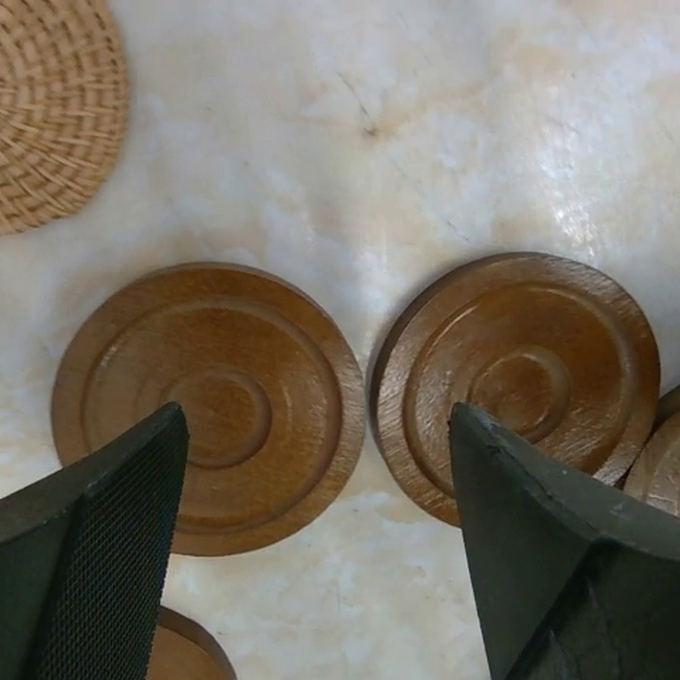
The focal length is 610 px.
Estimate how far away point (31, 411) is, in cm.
21.8
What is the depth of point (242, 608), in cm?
25.0
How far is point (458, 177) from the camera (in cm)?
21.1
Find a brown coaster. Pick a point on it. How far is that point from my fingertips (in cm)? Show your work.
Where the fingertips would meet: at (317, 419), depth ≈ 14.9 cm
Brown coaster: at (208, 339), depth ≈ 20.8 cm
Forward = object depth − fingertip depth = 20.8 − 14.9 = 5.9 cm
Right of the fingertips ≈ -3.7 cm
Down from the fingertips ≈ -2.0 cm
Total distance = √(forward² + right² + down²) = √(5.9² + (-3.7)² + (-2.0)²) = 7.2 cm
